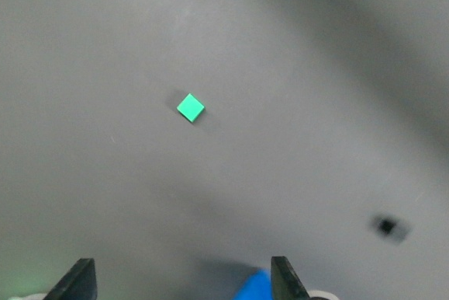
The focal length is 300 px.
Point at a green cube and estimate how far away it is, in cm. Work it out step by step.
Pixel: (191, 107)
Opposite edges: (183, 100), (198, 115)
Size in the image = √((198 − 183)² + (115 − 100)²) = 21 px
Actual size ≈ 4.0 cm
Depth = focal length × actual size / size in the image = 300 × 4.0 / 21 = 57.1 cm
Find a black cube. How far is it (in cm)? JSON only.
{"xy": [389, 225], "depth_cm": 61.8}
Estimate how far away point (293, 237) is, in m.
0.625
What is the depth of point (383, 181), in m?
0.598
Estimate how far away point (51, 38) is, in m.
0.535
